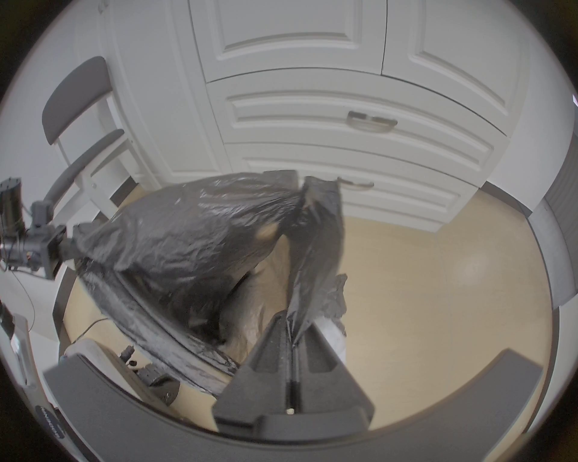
[INFO] camera-to-point at 374,342 distance: 32.4 centimetres
[INFO] the point at 295,95 ↔ the point at 358,303 distance: 54.1 centimetres
[INFO] z offset the point at 358,303 from the point at 295,95: 11.5 centimetres
[INFO] the point at 247,116 distance to camera: 33.6 centimetres
[INFO] the point at 388,326 distance to camera: 34.2 centimetres
